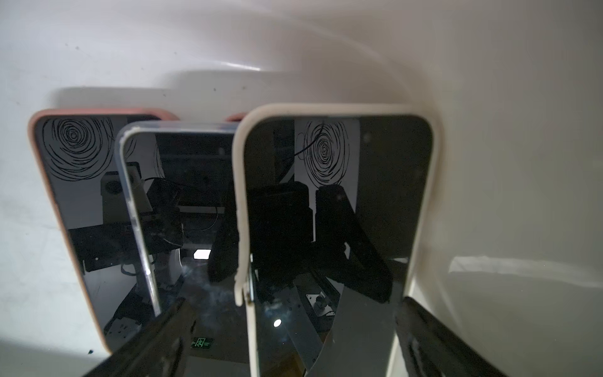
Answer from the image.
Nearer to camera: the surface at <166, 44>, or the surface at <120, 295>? The closer one is the surface at <166, 44>.
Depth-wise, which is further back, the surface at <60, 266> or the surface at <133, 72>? The surface at <60, 266>, by depth.
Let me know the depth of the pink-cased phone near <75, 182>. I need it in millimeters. Somewhere near 107 millimeters.
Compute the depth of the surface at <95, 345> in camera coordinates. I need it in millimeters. Close to 156 millimeters.
